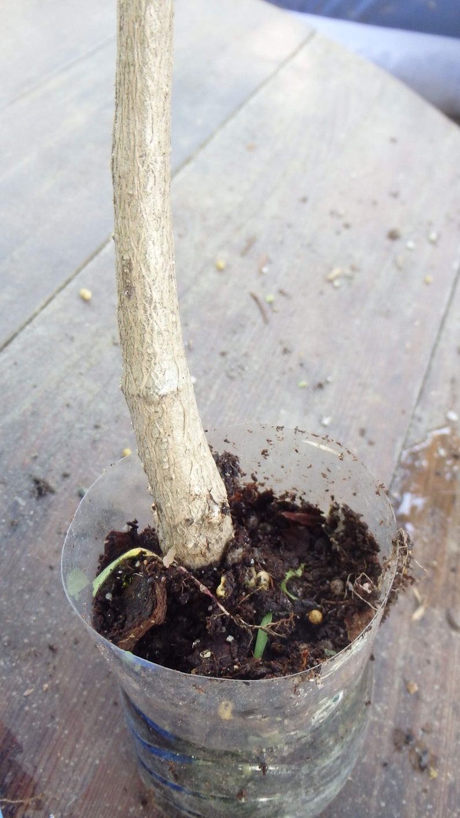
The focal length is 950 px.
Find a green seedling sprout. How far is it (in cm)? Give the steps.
Position in the image: (115, 565)
Edges: (92, 585), (143, 548)
Span in the image = sqrt((143 - 92)^2 + (585 - 548)^2) = 63 px
True span: about 1.8 cm
Distance = focal length * true span / span in the image = 950 * 1.8 / 63 = 27.1 cm
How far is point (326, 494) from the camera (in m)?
0.29
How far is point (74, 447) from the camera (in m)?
0.36
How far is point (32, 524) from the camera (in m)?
0.34
